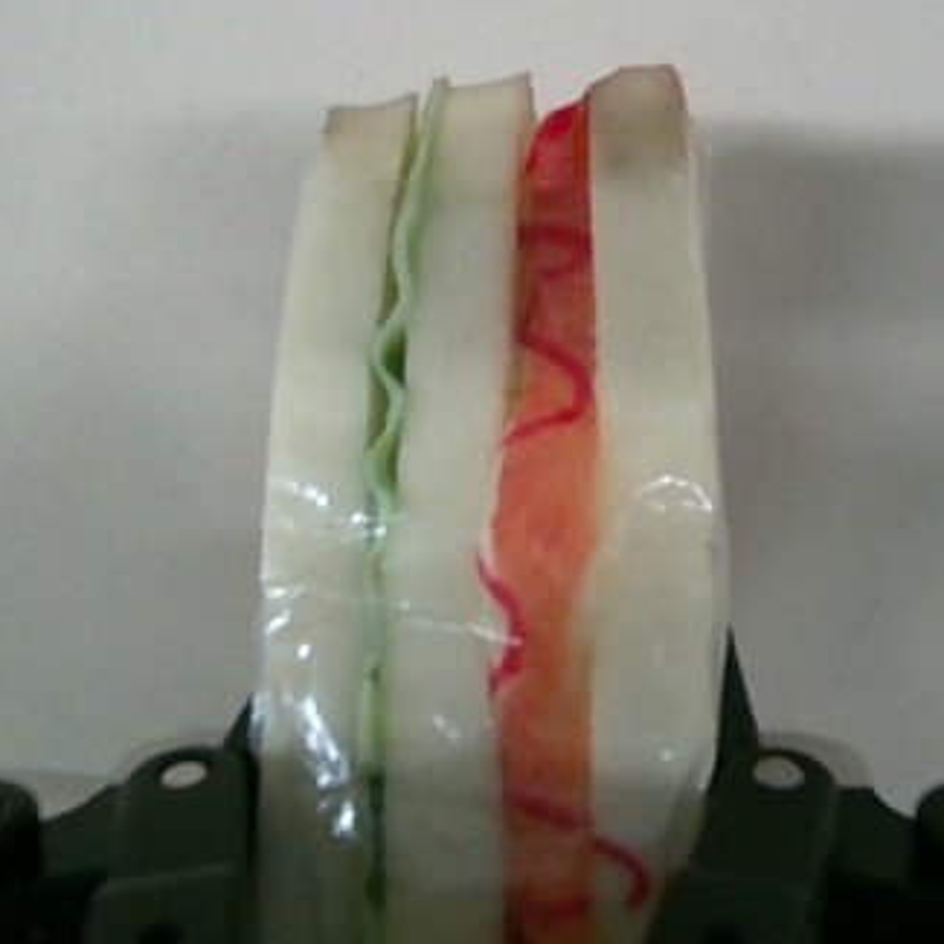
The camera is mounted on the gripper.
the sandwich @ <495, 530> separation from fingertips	0.061 m.
